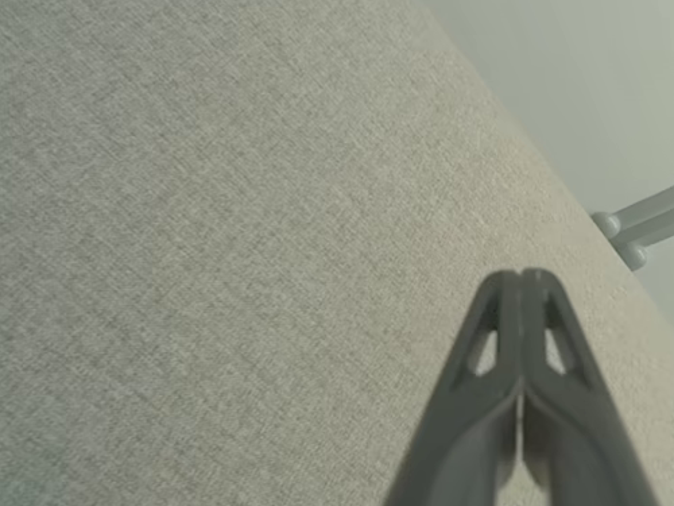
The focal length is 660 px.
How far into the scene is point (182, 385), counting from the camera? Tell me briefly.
The distance from the camera to point (182, 385) is 20.2 centimeters.
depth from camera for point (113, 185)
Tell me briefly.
Point (113, 185) lies at roughly 21.4 centimeters from the camera.
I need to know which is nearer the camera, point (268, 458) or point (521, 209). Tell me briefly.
Looking at point (268, 458) and point (521, 209), the camera sits closer to point (268, 458).
